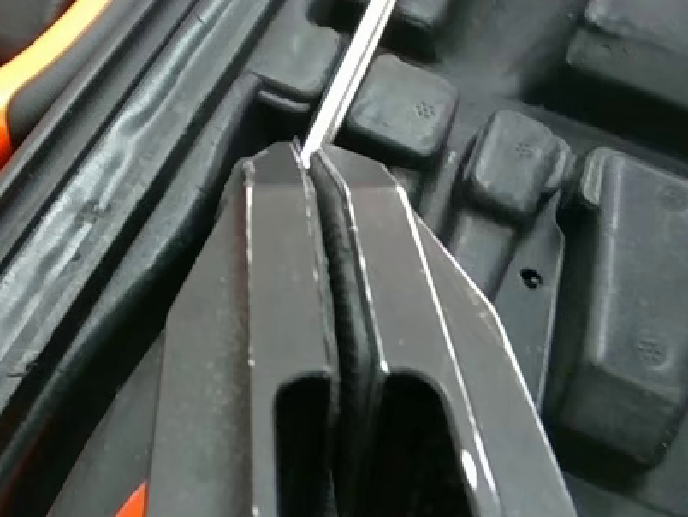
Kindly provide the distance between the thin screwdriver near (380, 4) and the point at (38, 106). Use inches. 2.6 inches
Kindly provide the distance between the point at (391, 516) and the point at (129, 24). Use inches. 3.2 inches
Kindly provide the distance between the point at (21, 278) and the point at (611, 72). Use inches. 4.3 inches
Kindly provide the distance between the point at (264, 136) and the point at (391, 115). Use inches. 0.9 inches
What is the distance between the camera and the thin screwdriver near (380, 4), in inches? 4.9 inches
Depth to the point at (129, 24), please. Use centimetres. 10.2 centimetres
